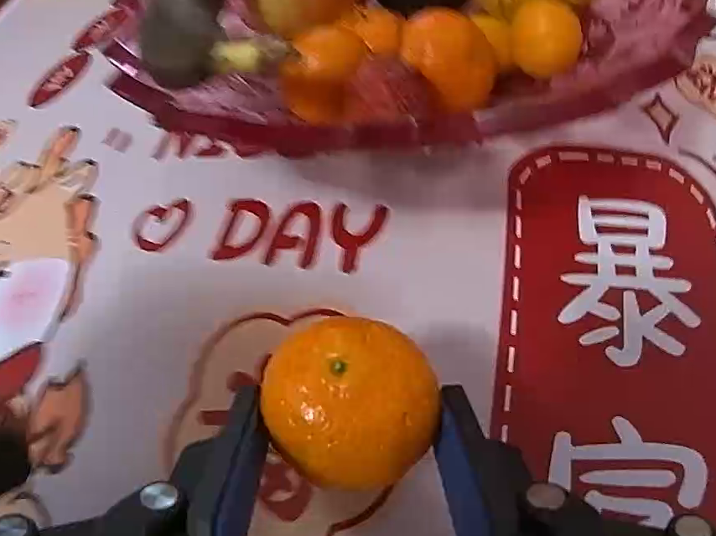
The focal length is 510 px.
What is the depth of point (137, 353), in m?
0.188
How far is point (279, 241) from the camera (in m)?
0.204
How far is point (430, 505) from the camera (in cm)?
14.1
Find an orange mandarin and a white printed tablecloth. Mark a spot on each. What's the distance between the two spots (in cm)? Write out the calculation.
Orange mandarin: pixel (350, 414), depth ≈ 10.0 cm
White printed tablecloth: pixel (433, 208), depth ≈ 19.8 cm
Gap across the image ≈ 6.1 cm
Depth gap = 19.8 - 10.0 = 9.8 cm
Straight-line distance = √(gap across the image² + depth gap²) = √(6.1² + 9.8²) = 11.5 cm
